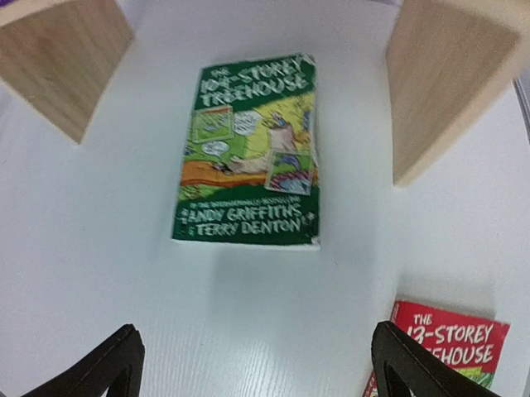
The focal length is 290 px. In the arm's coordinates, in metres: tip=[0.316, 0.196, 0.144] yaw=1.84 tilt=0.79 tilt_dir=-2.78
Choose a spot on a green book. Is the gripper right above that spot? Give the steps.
Green book: pixel (248, 153)
Spot straight below the gripper: (275, 312)
Gap right in the picture ≈ -0.019 m
Gap up in the picture ≈ 0.142 m
Picture right, in the arm's axes = (cos(yaw), sin(yaw)) = (cos(1.84), sin(1.84)) = (-0.266, 0.964)
Picture up, in the arm's axes = (-sin(yaw), cos(yaw)) = (-0.964, -0.266)
Move = gap right × picture right + gap up × picture up = -0.019 × (-0.266, 0.964) + 0.142 × (-0.964, -0.266) = (-0.132, -0.056) m
Goal = tip + move = (0.316, 0.196) + (-0.132, -0.056) = (0.184, 0.140) m
Length of the move = √((-0.132)² + (-0.056)²) = 0.143 m
Lined up (within 0.02 m)? 0.143 ≥ 0.02, so no
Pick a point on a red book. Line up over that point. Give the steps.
Red book: pixel (443, 347)
Spot straight below the gripper: (275, 312)
Gap right in the picture ≈ 0.155 m
Gap up in the picture ≈ -0.048 m
Picture right, in the arm's axes = (cos(yaw), sin(yaw)) = (cos(1.84), sin(1.84)) = (-0.266, 0.964)
Picture up, in the arm's axes = (-sin(yaw), cos(yaw)) = (-0.964, -0.266)
Move = gap right × picture right + gap up × picture up = 0.155 × (-0.266, 0.964) + (-0.048) × (-0.964, -0.266) = (0.005, 0.162) m
Goal = tip + move = (0.316, 0.196) + (0.005, 0.162) = (0.321, 0.358) m
Length of the move = √(0.005² + 0.162²) = 0.162 m
Lined up before moving (within 0.02 m)? 0.162 ≥ 0.02, so no
